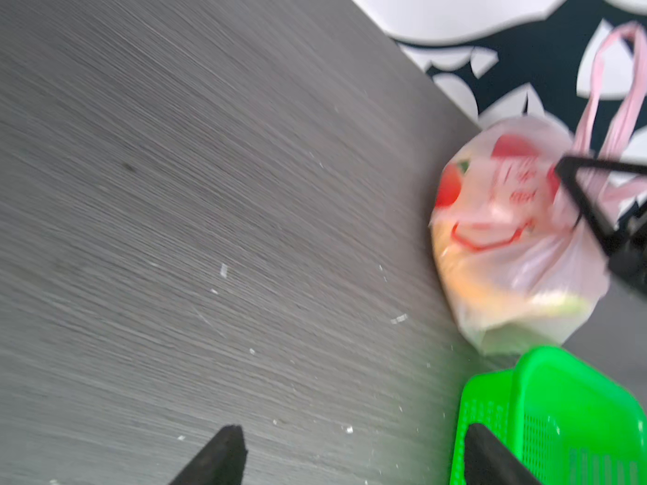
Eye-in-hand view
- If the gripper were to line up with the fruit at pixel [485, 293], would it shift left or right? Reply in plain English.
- With respect to the fingers, the fruit at pixel [485, 293] is located on the right.
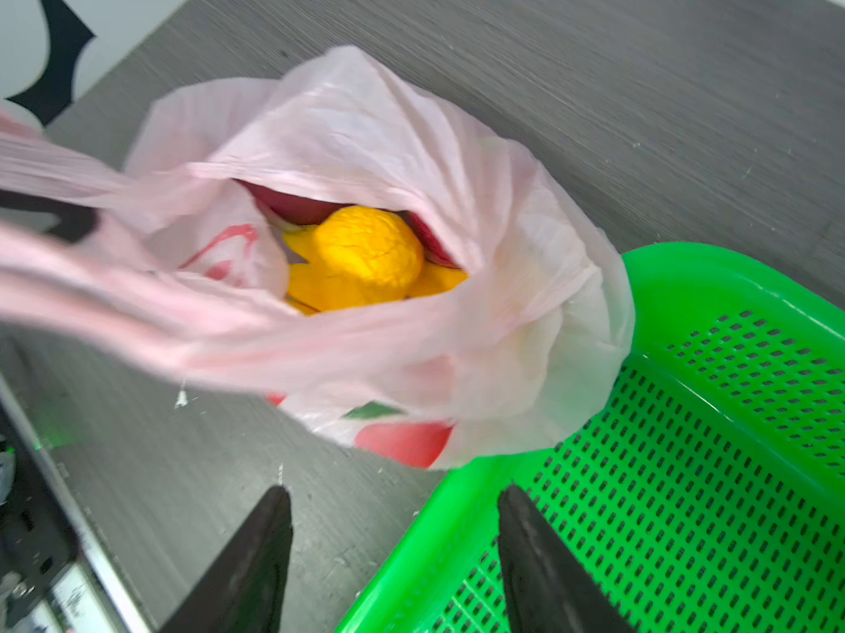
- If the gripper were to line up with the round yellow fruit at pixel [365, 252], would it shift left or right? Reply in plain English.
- With respect to the fingers, the round yellow fruit at pixel [365, 252] is located on the left.
